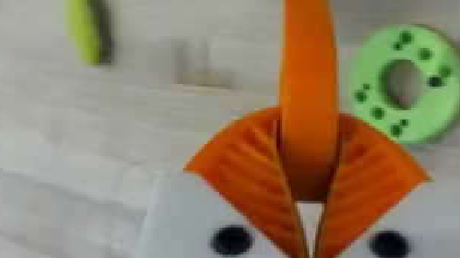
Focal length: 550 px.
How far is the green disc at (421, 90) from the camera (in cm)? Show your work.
True span ≈ 9.1 cm
Opposite edges: (358, 50), (459, 115)
Apparent span = √((459 − 358)² + (115 − 50)²) = 120 px
Depth = focal length × true span / apparent span = 550 × 9.1 / 120 = 41.7 cm
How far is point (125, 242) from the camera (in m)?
0.595
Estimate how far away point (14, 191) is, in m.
0.703
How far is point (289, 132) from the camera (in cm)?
15.7
